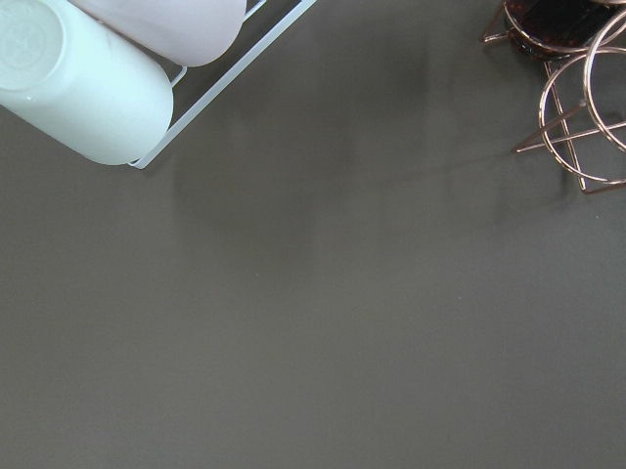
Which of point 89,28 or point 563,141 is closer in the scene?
point 89,28

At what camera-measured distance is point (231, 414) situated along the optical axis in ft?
1.184

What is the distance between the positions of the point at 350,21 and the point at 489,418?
0.328 metres

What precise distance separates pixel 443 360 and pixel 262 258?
16.1 centimetres

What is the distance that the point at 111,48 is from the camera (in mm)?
232

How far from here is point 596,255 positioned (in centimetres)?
34.3

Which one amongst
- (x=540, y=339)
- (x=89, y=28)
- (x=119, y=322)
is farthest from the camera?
(x=119, y=322)

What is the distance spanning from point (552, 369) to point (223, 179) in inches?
11.56

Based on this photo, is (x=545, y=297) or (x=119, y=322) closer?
(x=545, y=297)

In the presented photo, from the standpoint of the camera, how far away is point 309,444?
355mm

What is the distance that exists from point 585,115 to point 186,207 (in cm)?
32.0

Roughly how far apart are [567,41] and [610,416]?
0.895 feet

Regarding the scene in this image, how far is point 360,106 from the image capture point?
0.361 m

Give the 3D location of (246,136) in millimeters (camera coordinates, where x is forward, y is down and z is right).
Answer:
(368, -82, -54)

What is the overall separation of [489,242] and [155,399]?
0.958ft

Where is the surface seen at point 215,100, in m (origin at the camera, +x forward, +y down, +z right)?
(0.371, -0.112, -0.080)

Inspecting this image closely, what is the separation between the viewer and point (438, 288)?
352 millimetres

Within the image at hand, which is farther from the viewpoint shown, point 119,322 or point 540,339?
point 119,322

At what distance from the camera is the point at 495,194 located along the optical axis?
35.1 centimetres

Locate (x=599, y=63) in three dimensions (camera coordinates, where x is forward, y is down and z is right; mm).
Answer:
(348, -133, 219)

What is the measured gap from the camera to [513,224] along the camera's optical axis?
34.9 cm

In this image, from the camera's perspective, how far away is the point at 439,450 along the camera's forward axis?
13.66 inches

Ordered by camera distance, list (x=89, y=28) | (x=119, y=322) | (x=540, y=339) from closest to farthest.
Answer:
(x=89, y=28) < (x=540, y=339) < (x=119, y=322)
